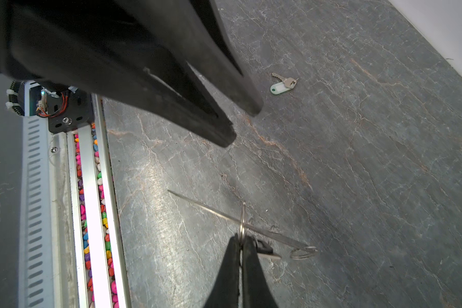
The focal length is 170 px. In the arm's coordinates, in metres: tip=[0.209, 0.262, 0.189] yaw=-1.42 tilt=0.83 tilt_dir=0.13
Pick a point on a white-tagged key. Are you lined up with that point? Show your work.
White-tagged key: at (283, 83)
Spot straight below the gripper: (237, 246)
Error right in the image ~ 0.097 m
Error up in the image ~ 0.250 m
Image right, in the arm's axes = (cos(yaw), sin(yaw)) = (cos(-1.42), sin(-1.42)) = (0.150, -0.989)
Image up, in the arm's axes = (-sin(yaw), cos(yaw)) = (0.989, 0.150)
Move = error right * image right + error up * image up = 0.097 * (0.150, -0.989) + 0.250 * (0.989, 0.150) = (0.262, -0.058) m
Target = tip + move = (0.209, 0.262) + (0.262, -0.058) = (0.471, 0.204) m
Length of the move = sqrt(0.262**2 + (-0.058)**2) = 0.268 m
Lined up (within 0.02 m)? 0.268 >= 0.02, so no
